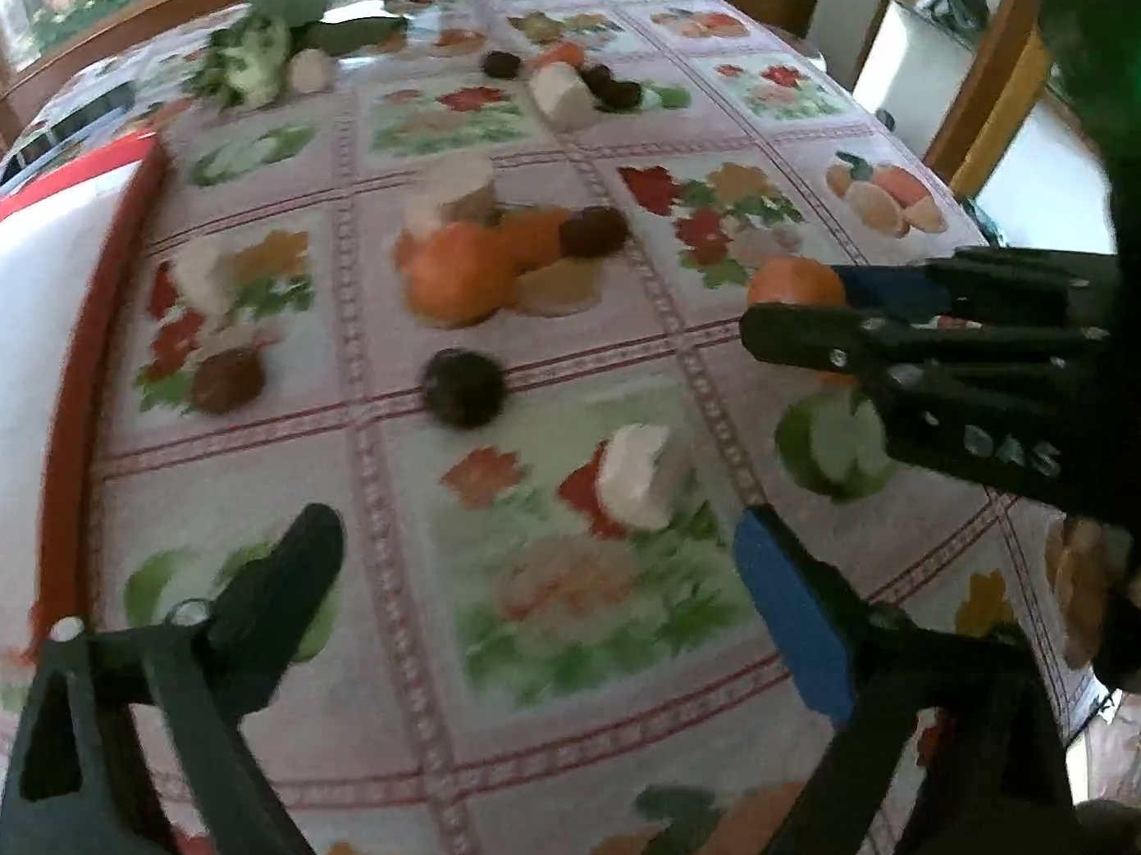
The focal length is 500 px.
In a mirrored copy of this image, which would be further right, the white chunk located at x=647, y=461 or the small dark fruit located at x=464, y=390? The small dark fruit
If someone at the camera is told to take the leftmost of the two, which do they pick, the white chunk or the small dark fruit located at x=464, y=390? The small dark fruit
